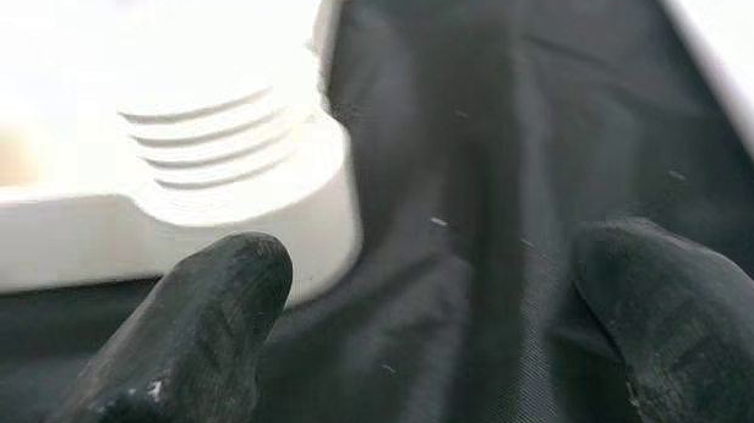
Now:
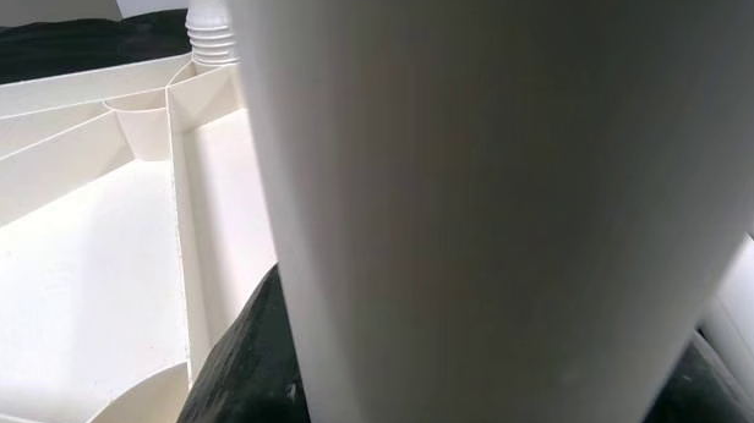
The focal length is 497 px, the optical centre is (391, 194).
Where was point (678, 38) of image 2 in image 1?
out of view
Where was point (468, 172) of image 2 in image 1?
out of view
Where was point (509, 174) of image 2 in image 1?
out of view
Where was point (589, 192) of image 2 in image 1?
out of view
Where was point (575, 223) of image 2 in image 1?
out of view
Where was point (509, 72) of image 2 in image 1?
out of view
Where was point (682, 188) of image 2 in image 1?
out of view
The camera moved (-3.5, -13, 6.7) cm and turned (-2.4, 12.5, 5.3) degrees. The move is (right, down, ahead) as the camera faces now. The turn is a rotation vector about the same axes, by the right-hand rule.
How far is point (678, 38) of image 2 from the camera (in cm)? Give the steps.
In image 1: out of view, so can't triangulate
Estimated depth ~ 4.5 cm
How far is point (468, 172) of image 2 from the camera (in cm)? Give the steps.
In image 1: out of view, so can't triangulate
Estimated depth ~ 5.0 cm
